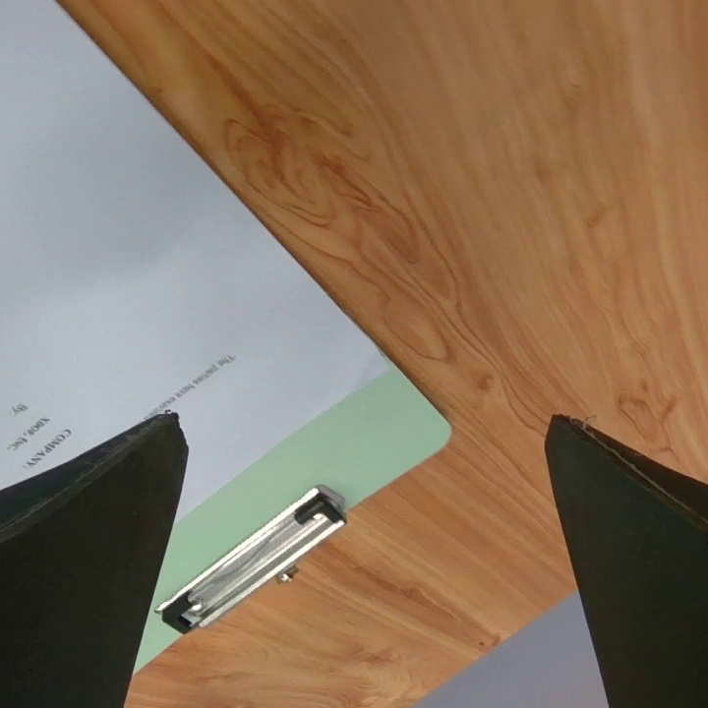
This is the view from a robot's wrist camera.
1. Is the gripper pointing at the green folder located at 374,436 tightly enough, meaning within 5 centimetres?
no
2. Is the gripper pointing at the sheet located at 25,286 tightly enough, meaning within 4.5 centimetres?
no
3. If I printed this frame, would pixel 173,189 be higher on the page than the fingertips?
Yes.
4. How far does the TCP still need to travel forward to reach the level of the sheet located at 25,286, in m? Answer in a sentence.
To be level with the sheet located at 25,286, the gripper must still advance 0.046 metres.
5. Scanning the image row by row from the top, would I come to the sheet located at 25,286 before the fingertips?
Yes.
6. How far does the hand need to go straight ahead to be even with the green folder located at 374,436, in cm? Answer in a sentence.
Looking down the gripper's axis, the fingertips are behind the green folder located at 374,436 by 6.4 centimetres.
